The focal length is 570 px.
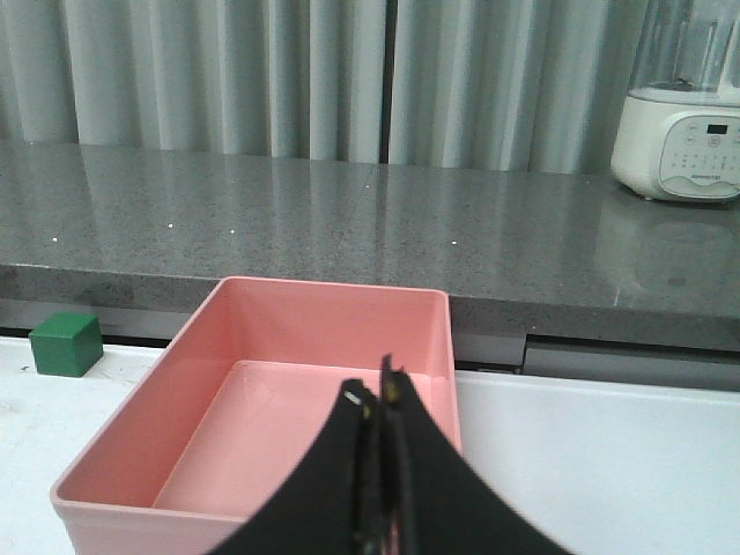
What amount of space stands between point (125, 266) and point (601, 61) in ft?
3.065

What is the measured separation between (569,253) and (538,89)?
20.64 inches

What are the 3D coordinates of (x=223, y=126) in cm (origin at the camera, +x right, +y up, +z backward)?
(-30.0, 28.9, -120.1)

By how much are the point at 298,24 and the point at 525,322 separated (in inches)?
31.84

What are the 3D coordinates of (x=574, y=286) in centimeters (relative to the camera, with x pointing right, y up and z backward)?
(23.7, -2.5, -65.2)

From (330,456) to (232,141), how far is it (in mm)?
1195

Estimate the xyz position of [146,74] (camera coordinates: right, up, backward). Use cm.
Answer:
(-46.3, 39.9, -120.9)

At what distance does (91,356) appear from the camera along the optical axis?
62.7 cm

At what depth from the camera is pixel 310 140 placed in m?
1.214

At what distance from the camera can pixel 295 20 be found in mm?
1132

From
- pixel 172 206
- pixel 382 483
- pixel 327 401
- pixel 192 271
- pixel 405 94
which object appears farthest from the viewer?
pixel 405 94

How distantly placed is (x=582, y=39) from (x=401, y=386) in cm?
114.4

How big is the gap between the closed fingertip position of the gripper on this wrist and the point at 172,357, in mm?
403

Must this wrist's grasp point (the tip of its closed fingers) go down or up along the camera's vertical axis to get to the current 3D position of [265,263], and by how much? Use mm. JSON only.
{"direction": "up", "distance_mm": 33}

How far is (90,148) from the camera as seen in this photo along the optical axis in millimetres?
1164

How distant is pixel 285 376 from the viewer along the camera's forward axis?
620 millimetres

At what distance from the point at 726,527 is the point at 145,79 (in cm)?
123.1

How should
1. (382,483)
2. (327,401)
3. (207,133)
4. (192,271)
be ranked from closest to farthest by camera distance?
(382,483)
(327,401)
(192,271)
(207,133)

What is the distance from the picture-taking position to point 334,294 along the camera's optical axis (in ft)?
1.976

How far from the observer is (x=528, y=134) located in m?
1.171

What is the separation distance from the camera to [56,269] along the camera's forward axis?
25.12 inches

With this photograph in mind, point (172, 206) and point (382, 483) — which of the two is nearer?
point (382, 483)

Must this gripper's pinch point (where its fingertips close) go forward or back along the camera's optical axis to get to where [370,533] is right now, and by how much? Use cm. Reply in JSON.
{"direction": "back", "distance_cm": 3.6}

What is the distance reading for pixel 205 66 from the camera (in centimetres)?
119.4

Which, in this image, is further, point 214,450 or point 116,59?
point 116,59

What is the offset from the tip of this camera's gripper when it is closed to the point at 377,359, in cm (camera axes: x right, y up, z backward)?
(0.9, -7.3, -51.3)

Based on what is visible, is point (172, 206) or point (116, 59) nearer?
point (172, 206)
